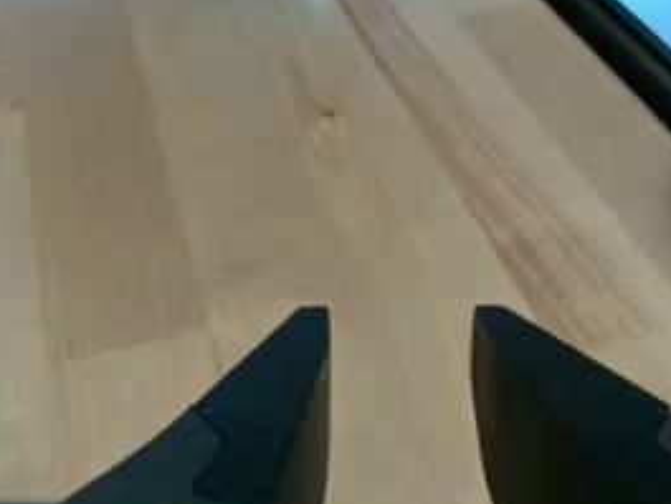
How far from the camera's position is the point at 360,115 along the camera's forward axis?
0.313 metres

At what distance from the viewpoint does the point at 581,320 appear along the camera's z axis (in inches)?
9.84

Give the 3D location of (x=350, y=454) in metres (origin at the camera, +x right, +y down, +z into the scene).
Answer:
(0.004, 0.053, 0.219)

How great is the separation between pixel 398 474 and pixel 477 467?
21 mm

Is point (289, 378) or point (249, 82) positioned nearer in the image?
point (289, 378)

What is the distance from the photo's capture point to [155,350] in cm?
23.8

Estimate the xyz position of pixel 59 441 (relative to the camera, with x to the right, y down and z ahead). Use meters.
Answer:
(-0.073, 0.050, 0.218)

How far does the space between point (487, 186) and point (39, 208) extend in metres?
0.154

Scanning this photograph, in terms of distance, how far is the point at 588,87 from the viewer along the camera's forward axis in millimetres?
329

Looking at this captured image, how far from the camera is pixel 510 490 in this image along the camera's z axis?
0.091 metres

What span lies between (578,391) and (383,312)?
0.169 m

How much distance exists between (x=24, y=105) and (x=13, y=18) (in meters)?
0.066

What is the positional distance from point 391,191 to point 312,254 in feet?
0.131

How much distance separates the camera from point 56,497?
208 millimetres

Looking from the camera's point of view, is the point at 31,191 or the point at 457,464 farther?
the point at 31,191

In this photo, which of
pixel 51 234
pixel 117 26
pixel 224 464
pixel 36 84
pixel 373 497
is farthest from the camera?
pixel 117 26

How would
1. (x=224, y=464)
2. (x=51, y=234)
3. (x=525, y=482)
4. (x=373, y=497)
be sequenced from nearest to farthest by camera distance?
(x=224, y=464) → (x=525, y=482) → (x=373, y=497) → (x=51, y=234)

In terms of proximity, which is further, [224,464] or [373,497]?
[373,497]

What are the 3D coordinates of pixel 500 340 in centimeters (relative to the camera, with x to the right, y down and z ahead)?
(1.9, 1.0, 9.5)

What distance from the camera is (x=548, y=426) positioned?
7.9cm

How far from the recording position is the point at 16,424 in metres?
0.221

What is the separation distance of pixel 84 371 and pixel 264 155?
0.339ft

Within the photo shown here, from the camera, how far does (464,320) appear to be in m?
0.249
